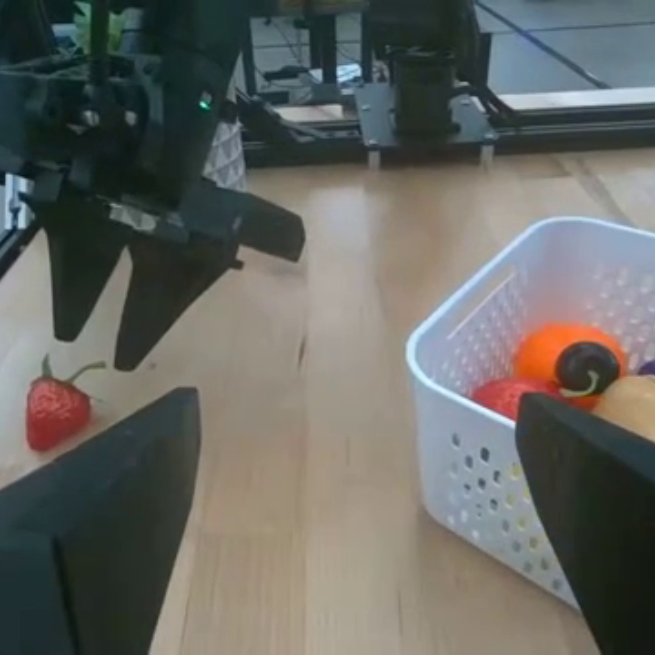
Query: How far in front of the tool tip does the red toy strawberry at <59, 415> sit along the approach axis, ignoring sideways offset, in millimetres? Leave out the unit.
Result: 163
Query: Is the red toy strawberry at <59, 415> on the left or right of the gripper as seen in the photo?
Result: left
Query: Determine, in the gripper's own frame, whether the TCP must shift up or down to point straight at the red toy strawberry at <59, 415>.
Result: down
